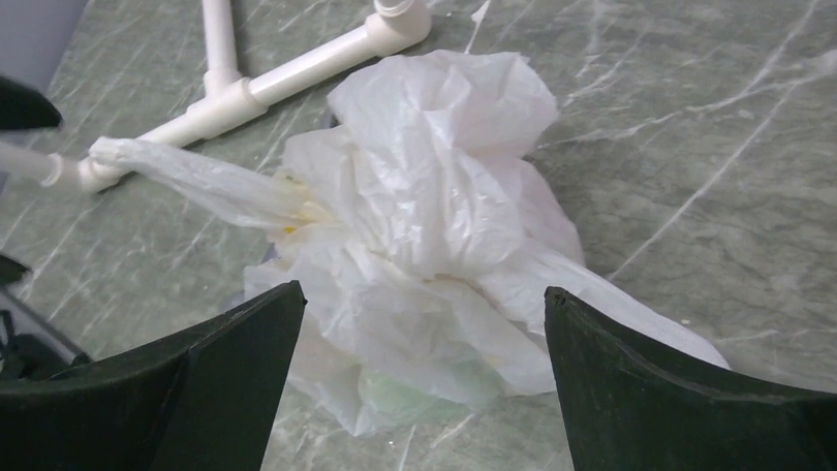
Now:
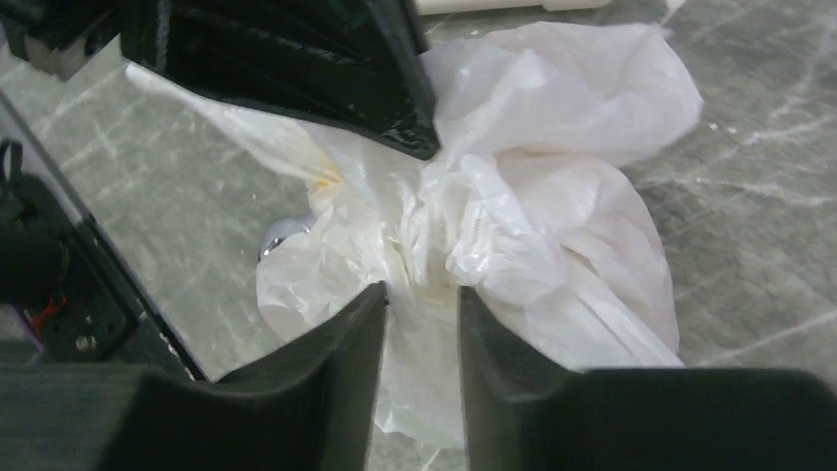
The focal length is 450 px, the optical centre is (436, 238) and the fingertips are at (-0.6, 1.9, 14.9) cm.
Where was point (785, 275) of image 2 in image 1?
[630, 198]
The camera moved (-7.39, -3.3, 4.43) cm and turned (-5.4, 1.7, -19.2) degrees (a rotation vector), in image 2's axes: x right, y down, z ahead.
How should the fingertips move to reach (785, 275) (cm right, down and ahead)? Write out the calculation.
Same point in image 1: (630, 198)
Lens distortion: small
Without the rotation = (630, 198) rotated by (5.4, -1.7, 19.2) degrees = (625, 220)
Parallax in x = 625 - 785 = -160 px
Pixels from centre = 625 - 436 = 189 px
Depth = (focal length * move right - pixels from centre * move ahead) / parallax = (450 * (-7.39) - 189 * 4.43) / (-160) = (-3325.5 - 837.27) / (-160) = -4162.77 / (-160) = 26.0 cm
Right of the camera ~ 20.4 cm
Down from the camera ~ 2.2 cm
Offset = (right, down, depth) - fingertips = (20.4, 2.2, 26.0) - (-0.6, 1.9, 14.9) = (21.0, 0.3, 11.1) cm
Between the fingers? no
